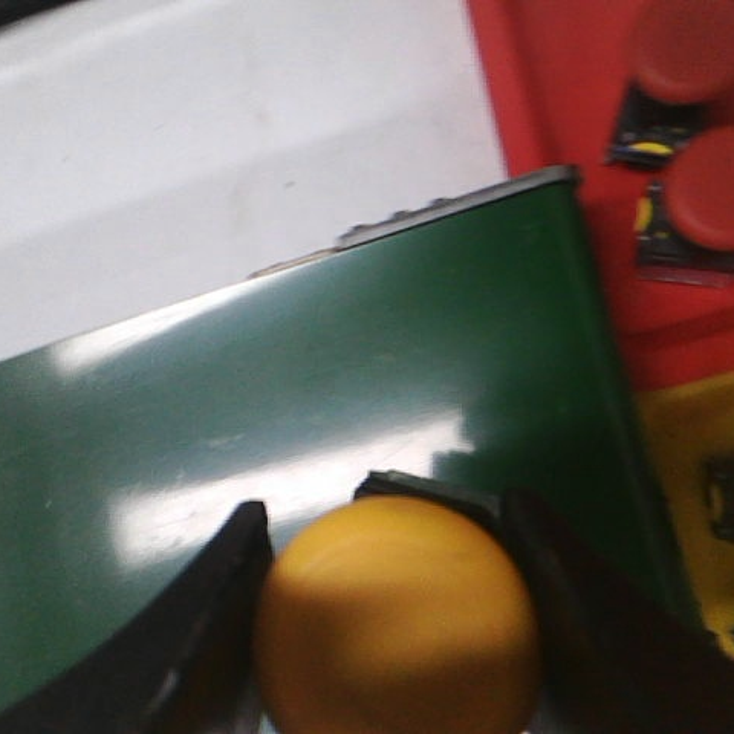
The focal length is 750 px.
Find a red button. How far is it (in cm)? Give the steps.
Location: (731, 182)
Opposite edges: (730, 127), (730, 250)
Size in the image = 250 - 127 = 123 px
True size ≈ 3.6 cm
Depth = focal length · true size / size in the image = 750 · 3.6 / 123 = 22.0 cm
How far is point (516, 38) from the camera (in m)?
0.302
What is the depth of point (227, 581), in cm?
8.7
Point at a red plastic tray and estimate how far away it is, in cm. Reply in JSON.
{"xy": [555, 54], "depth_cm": 31.7}
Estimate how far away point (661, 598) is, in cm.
22.1
